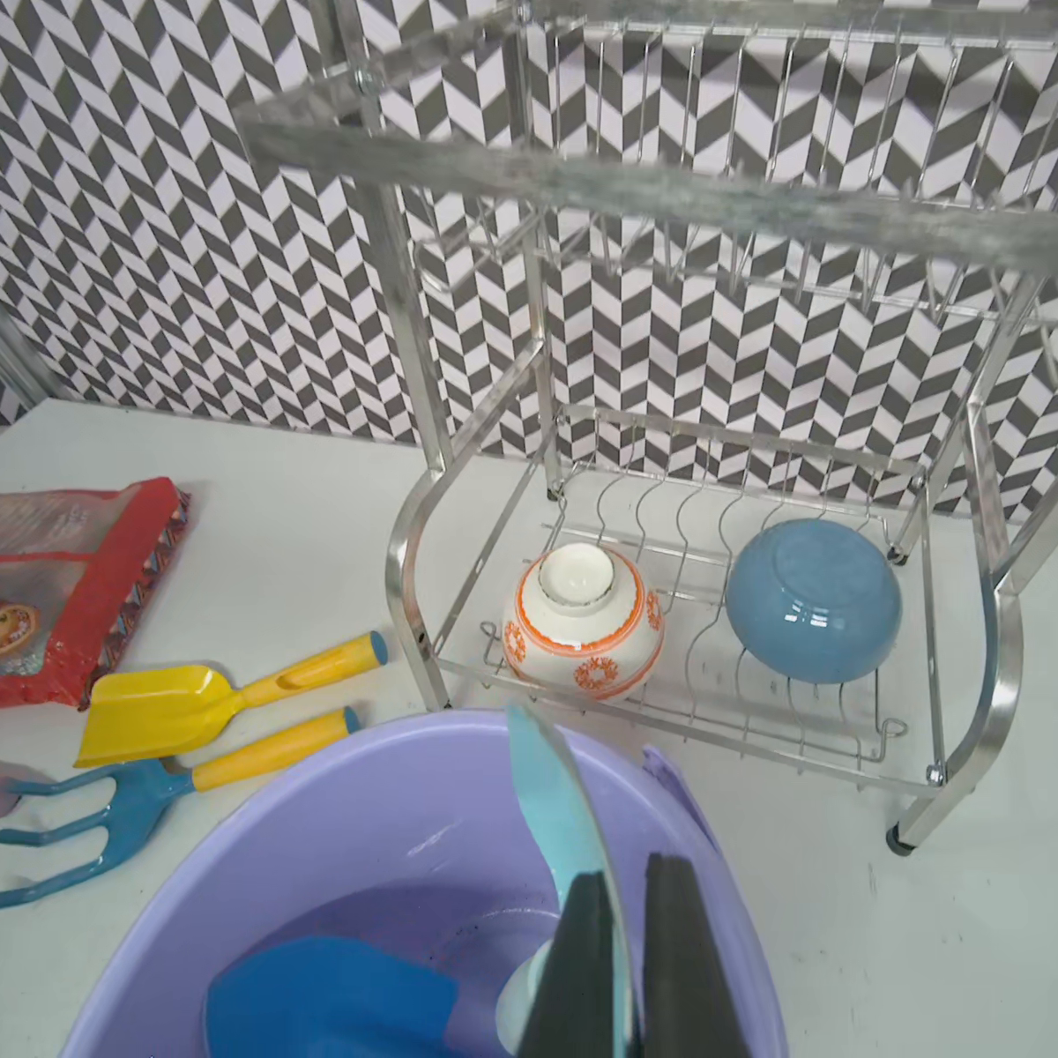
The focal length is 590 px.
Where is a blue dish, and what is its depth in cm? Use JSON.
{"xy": [813, 585], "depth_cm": 36.8}
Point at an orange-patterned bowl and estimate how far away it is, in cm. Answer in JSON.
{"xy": [583, 619], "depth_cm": 35.2}
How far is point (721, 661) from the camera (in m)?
0.447
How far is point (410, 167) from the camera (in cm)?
16.5
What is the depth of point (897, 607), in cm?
37.0
